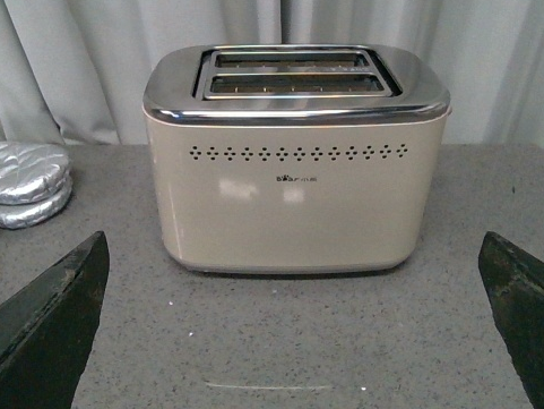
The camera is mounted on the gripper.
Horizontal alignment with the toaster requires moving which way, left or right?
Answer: right
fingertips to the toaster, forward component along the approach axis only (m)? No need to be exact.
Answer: 0.22
